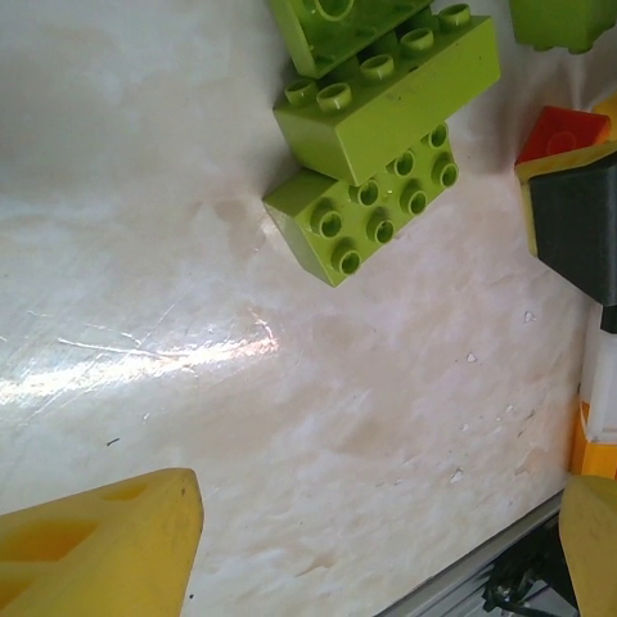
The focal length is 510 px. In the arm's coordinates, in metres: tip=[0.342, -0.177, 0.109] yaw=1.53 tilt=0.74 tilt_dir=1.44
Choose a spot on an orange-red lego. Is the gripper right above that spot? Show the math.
Orange-red lego: pixel (561, 134)
Spot straight below the gripper: (174, 310)
Error right in the image ≈ 0.177 m
Error up in the image ≈ 0.034 m
Image right, in the arm's axes = (cos(yaw), sin(yaw)) = (cos(1.53), sin(1.53)) = (0.041, 0.999)
Image up, in the arm's axes = (-sin(yaw), cos(yaw)) = (-0.999, 0.041)
Move = error right × image right + error up × image up = 0.177 × (0.041, 0.999) + 0.034 × (-0.999, 0.041) = (-0.027, 0.178) m
Target = tip + move = (0.342, -0.177) + (-0.027, 0.178) = (0.315, 0.001) m
Distance to move = √((-0.027)² + 0.178²) = 0.180 m
Lined up (within 0.02 m)? 0.180 ≥ 0.02, so no
